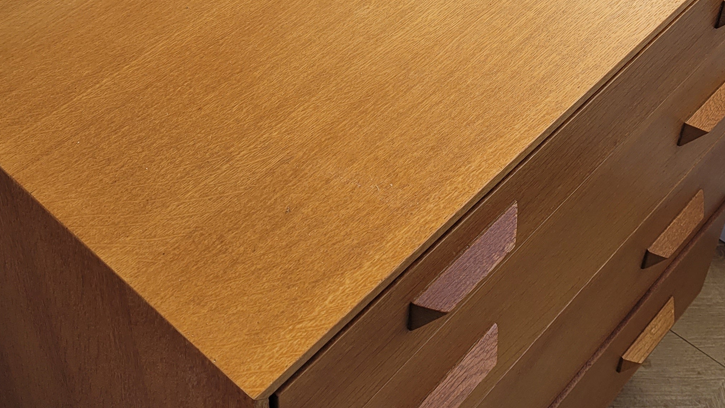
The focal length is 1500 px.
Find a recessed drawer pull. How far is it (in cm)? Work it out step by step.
Location: (467, 271)
Endpoints: (410, 327), (518, 205)
Size in the image = sqrt((518 - 410)^2 + (327 - 205)^2) = 163 px
Actual size: about 11.8 cm
Depth = focal length * actual size / size in the image = 1500 * 11.8 / 163 = 108.6 cm
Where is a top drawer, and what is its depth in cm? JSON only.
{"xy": [538, 183], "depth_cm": 113.9}
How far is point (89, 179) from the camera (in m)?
1.071
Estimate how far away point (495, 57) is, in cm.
116.1
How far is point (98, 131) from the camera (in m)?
1.105
